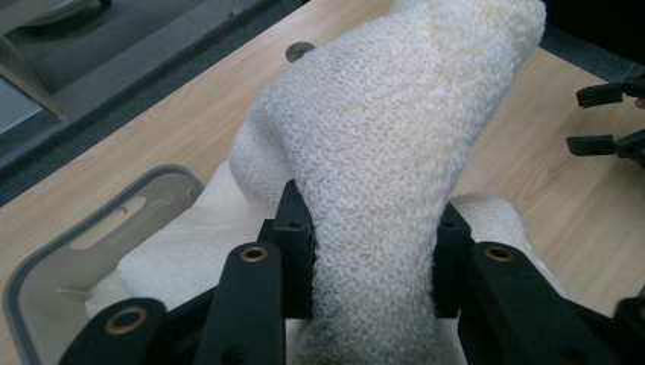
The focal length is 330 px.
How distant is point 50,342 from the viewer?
0.942 ft

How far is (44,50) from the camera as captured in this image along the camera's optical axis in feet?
4.692

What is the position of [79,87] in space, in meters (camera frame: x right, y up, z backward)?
(-0.972, 0.381, -1.316)

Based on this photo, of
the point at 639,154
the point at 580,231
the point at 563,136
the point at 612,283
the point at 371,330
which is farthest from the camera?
the point at 563,136

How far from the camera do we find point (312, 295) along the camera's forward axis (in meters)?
0.078

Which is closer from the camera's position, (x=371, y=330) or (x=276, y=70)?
(x=371, y=330)

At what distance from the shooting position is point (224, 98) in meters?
0.487

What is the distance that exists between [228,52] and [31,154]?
0.834m

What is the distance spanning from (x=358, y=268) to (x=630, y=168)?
48.1 centimetres

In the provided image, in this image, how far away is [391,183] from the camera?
0.248ft

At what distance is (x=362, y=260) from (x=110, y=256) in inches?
14.77

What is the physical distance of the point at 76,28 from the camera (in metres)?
1.485

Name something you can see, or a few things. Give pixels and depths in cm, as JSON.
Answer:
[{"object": "grey tray", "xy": [75, 244], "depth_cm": 32.4}, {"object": "cloth", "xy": [381, 152], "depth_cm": 7.7}]

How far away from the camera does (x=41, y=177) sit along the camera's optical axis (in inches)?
46.78

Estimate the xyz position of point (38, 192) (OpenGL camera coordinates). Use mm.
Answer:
(-379, -14, -438)

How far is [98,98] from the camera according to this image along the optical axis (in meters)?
1.281

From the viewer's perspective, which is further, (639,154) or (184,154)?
(184,154)

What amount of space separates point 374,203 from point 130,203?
33.5cm
